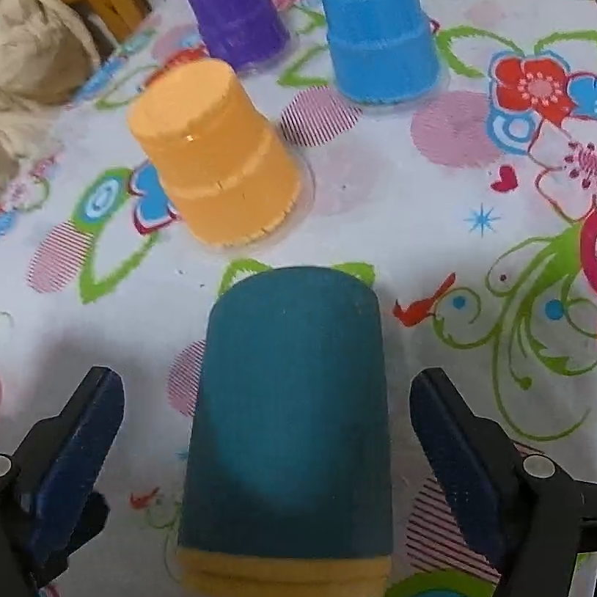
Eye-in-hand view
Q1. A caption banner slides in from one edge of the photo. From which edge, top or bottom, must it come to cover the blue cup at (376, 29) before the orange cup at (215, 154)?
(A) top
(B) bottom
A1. A

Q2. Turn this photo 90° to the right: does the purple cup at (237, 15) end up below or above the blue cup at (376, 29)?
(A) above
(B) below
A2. A

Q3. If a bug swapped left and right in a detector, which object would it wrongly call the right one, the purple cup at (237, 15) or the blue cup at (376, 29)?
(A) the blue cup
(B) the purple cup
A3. B

